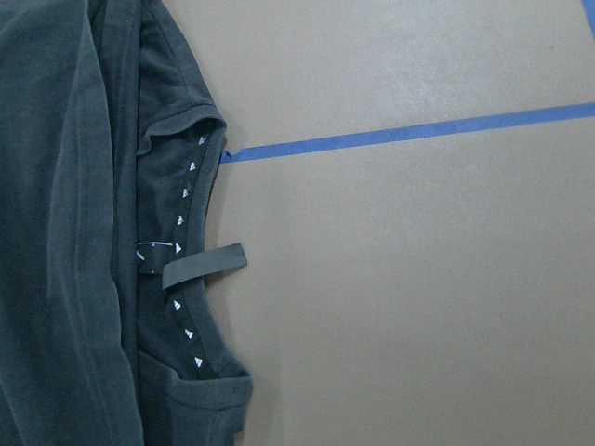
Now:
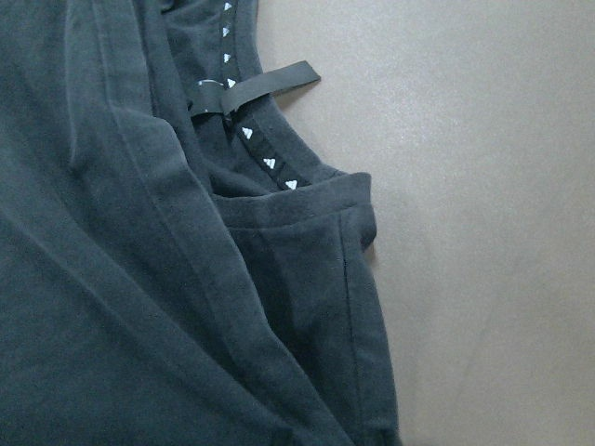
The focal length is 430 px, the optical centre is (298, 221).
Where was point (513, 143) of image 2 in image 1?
[368, 372]
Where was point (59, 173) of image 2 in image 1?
[33, 304]
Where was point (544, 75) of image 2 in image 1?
[412, 317]
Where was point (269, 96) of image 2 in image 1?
[200, 278]
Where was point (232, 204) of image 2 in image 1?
[152, 367]
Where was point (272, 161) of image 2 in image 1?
[191, 333]
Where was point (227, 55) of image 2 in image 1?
[181, 218]
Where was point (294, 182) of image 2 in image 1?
[200, 360]
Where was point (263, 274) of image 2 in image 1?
[159, 434]
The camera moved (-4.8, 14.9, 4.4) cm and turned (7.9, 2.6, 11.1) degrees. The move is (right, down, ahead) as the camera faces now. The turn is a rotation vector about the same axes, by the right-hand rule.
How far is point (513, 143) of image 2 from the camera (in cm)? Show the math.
In image 1: (368, 372)
Lens distortion: small
With the camera's turn undone = (368, 372) rotated by (-7.9, -2.6, -11.1) degrees = (387, 425)
Parallax in y = 425 - 143 = 282 px
Pixels from centre = 425 - 221 = 204 px
Depth = (focal length × move down - pixels from centre × move ahead) / parallax = (430 × 14.9 - 204 × 4.4) / 282 = (6407 - 897.6) / 282 = 5509.4 / 282 = 19.5 cm
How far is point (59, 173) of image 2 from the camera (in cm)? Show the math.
In image 1: (33, 304)
Lens distortion: small
With the camera's turn undone = (33, 304) rotated by (-7.9, -2.6, -11.1) degrees = (21, 427)
Parallax in y = 427 - 173 = 254 px
Pixels from centre = 427 - 221 = 206 px
Depth = (focal length × move down - pixels from centre × move ahead) / parallax = (430 × 14.9 - 206 × 4.4) / 254 = (6407 - 906.4) / 254 = 5500.6 / 254 = 21.7 cm
